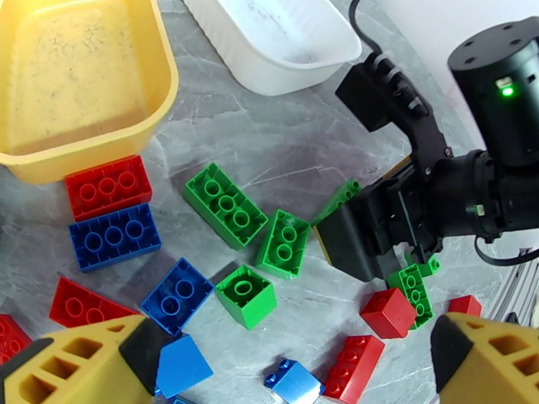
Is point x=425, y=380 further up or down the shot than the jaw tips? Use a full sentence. In the shot, point x=425, y=380 appears further down.
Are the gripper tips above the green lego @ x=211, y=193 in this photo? No.
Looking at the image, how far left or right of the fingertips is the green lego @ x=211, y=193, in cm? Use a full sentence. To line the gripper up with the green lego @ x=211, y=193, it needs to move 6.9 cm to the left.
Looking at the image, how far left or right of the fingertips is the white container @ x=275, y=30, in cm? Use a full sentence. To line the gripper up with the white container @ x=275, y=30, it needs to move 2.9 cm to the left.
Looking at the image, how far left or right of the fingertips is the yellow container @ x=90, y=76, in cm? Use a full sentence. To line the gripper up with the yellow container @ x=90, y=76, it needs to move 19.2 cm to the left.
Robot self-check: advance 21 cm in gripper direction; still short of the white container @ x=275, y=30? yes
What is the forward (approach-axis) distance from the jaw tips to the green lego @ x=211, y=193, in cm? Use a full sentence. The along-axis distance from the fingertips to the green lego @ x=211, y=193 works out to 15.7 cm.
